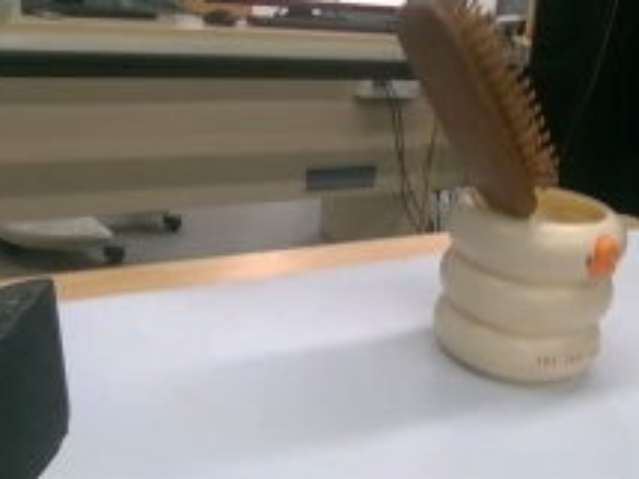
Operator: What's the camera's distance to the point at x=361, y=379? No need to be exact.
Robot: about 37 centimetres
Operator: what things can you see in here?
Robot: there's a bristled brush, a cup, a white table surface, a desk in the background, some hanging cables, part of a wheeled chair base and a dark object at the left edge.
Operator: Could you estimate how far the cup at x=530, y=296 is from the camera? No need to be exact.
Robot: about 36 centimetres
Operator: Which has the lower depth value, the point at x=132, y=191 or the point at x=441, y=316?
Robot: the point at x=441, y=316
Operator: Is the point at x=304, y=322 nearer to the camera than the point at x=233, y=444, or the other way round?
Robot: the point at x=233, y=444
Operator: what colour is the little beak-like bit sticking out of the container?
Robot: it's orange.
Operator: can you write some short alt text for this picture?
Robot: a wooden hairbrush stands in a cream ringed cup on a white tabletop, with an office desk behind it.
